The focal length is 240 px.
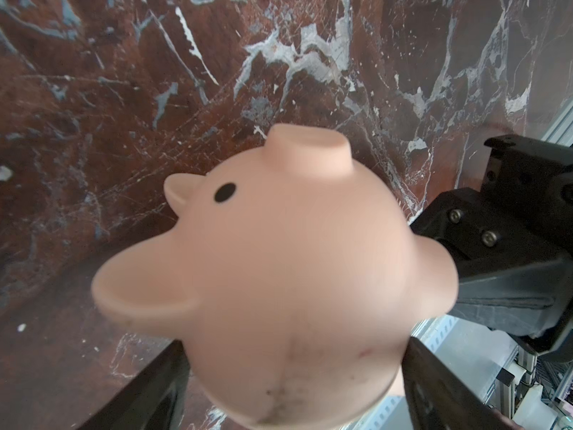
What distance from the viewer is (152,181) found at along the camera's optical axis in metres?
0.123

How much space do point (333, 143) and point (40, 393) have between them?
0.578ft

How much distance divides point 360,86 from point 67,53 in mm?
157

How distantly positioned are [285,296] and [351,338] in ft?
0.073

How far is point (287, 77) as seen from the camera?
0.464ft

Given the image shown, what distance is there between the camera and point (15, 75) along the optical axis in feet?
0.304

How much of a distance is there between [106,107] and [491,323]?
20.0 cm

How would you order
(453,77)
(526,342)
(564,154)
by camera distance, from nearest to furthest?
(564,154) < (526,342) < (453,77)

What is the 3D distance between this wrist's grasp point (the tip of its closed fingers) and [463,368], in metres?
0.513

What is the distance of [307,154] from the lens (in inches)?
2.77

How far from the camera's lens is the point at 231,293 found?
0.065 meters

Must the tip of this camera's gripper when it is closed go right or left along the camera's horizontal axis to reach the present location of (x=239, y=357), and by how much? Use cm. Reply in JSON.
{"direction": "left", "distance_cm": 1.7}

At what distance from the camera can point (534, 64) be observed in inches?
11.11

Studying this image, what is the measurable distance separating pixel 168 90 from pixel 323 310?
0.115 meters

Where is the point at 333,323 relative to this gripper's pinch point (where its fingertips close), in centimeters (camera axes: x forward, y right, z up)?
(-3.1, 0.9, 2.3)

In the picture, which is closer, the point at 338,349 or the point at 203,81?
the point at 338,349

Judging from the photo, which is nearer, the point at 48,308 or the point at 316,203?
the point at 316,203

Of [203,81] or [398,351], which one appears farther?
[203,81]

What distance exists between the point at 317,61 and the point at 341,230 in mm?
123

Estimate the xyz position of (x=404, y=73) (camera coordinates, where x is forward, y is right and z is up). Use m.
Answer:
(0.184, 0.092, 0.103)

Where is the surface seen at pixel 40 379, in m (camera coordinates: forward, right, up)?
(0.121, -0.119, -0.075)

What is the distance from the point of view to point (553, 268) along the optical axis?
0.095 meters

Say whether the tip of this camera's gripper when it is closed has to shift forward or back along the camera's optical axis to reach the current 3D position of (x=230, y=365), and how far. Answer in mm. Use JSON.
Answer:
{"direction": "back", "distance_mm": 26}

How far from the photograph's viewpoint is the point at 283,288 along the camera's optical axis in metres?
0.063

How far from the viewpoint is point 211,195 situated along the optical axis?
0.251 feet

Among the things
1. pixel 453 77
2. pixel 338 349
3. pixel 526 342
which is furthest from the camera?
pixel 453 77

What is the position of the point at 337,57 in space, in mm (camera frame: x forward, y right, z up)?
(154, 33, 94)
